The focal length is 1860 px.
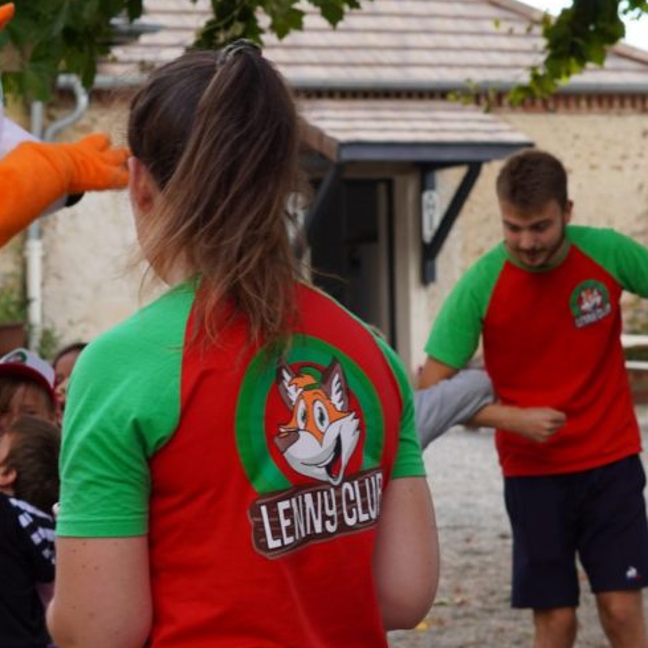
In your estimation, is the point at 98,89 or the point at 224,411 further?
the point at 98,89

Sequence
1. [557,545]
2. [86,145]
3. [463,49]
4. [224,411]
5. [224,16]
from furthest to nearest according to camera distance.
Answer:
1. [463,49]
2. [224,16]
3. [557,545]
4. [86,145]
5. [224,411]

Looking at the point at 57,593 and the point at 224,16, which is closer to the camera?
the point at 57,593

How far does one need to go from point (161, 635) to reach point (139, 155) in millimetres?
624

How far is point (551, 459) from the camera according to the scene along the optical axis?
17.7ft

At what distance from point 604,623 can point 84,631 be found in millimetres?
3260

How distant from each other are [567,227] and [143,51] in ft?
43.6

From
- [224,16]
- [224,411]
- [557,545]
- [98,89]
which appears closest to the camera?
[224,411]

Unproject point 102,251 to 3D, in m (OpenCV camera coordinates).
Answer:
(-2.09, -0.69, 17.56)

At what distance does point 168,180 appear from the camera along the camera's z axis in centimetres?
241

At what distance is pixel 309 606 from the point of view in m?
2.38

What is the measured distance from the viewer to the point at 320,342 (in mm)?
2430

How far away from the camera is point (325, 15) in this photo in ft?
17.8

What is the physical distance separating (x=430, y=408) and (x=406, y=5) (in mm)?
17320

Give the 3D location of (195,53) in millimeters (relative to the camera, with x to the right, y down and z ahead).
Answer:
(-173, -363, 2492)

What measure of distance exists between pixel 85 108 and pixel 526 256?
11.7 m

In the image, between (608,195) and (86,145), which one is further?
(608,195)

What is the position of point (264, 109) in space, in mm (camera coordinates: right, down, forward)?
(-78, -280, 2420)

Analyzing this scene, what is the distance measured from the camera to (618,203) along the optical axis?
2129 cm

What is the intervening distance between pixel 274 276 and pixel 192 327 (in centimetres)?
14

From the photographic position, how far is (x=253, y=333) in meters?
2.34

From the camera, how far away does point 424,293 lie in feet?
66.2

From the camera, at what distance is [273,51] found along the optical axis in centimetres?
1976
